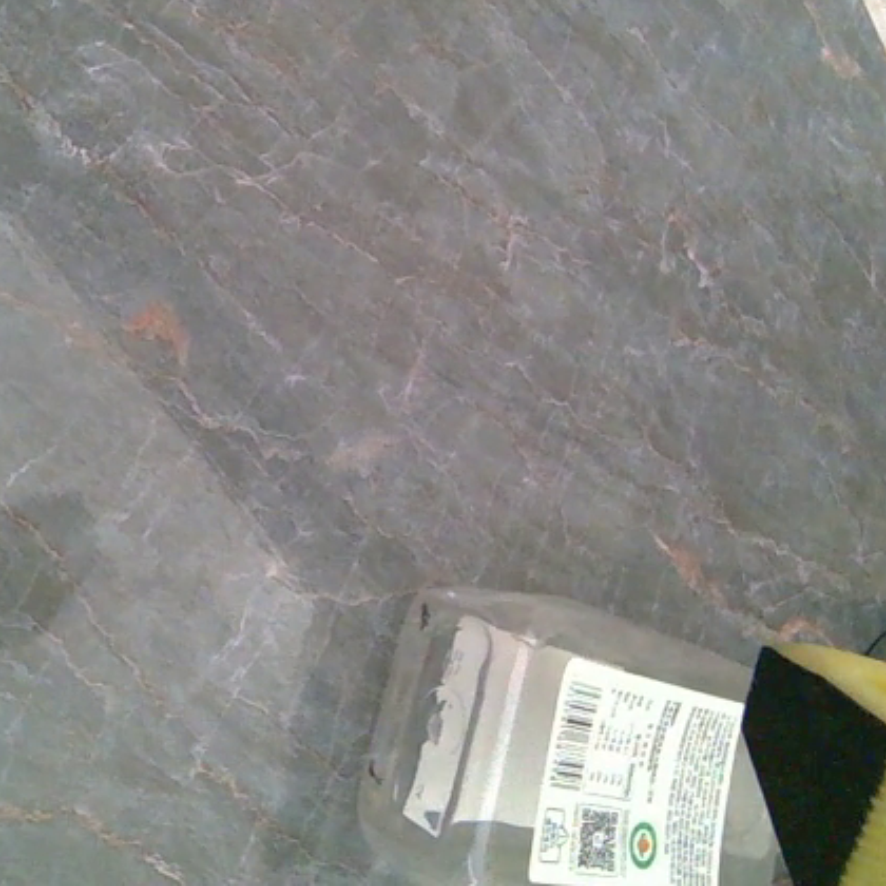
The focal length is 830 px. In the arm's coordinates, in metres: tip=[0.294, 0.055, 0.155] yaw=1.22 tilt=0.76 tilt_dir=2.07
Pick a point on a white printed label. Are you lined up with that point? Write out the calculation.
White printed label: pixel (633, 800)
Where the gripper would land if it went straight down: (46, 559)
Error right in the image: about 0.159 m
Error up in the image: about -0.077 m
Image right, in the arm's axes = (cos(yaw), sin(yaw)) = (cos(1.22), sin(1.22)) = (0.344, 0.939)
Image up, in the arm's axes = (-sin(yaw), cos(yaw)) = (-0.939, 0.344)
Move = error right * image right + error up * image up = 0.159 * (0.344, 0.939) + (-0.077) * (-0.939, 0.344) = (0.127, 0.123) m
Target = tip + move = (0.294, 0.055) + (0.127, 0.123) = (0.421, 0.178) m
Distance to move = sqrt(0.127^2 + 0.123^2) = 0.177 m
Lined up (within 0.02 m)? 0.177 >= 0.02, so no
